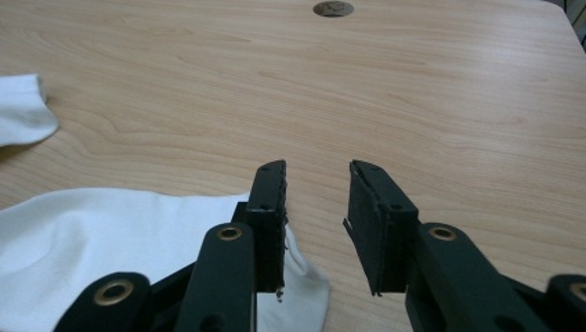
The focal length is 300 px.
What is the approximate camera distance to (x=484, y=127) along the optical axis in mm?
214

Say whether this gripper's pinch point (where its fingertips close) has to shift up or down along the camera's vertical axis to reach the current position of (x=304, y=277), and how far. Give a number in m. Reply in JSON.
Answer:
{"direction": "down", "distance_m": 0.049}

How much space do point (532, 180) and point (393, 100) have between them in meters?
0.107

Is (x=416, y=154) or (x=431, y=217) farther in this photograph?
(x=416, y=154)

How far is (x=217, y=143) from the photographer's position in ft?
0.710

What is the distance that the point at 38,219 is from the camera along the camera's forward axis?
0.168 meters

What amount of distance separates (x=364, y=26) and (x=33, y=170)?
0.322m

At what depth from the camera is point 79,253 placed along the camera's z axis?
0.159 m

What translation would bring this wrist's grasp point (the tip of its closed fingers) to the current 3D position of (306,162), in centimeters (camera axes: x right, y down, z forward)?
(0.0, -0.9, 8.7)

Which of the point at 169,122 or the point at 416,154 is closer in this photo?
the point at 416,154

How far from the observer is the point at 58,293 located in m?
0.143

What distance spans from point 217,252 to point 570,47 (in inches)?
14.57

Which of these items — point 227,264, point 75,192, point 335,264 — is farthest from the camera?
point 75,192

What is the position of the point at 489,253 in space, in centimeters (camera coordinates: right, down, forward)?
(10.1, 4.5, 15.3)

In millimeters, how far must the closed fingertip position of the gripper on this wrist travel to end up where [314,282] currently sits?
62

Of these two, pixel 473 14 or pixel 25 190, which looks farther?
pixel 473 14

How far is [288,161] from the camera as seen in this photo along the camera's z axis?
0.202m

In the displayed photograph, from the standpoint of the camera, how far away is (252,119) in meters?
0.231

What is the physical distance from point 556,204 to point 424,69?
147 millimetres

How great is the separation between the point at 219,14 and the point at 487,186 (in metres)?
0.339

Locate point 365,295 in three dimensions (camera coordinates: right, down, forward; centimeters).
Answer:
(3.5, 6.2, 14.3)

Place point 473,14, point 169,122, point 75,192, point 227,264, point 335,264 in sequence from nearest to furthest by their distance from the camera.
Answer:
point 227,264 < point 335,264 < point 75,192 < point 169,122 < point 473,14

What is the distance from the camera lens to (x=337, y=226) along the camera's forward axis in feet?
0.550

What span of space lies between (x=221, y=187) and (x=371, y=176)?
0.395ft

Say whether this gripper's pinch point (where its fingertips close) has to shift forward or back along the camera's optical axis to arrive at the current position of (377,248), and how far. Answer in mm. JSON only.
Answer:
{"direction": "back", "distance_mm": 35}

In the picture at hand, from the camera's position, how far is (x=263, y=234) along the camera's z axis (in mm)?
76

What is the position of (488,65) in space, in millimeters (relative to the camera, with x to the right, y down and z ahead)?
(174, -89, 265)
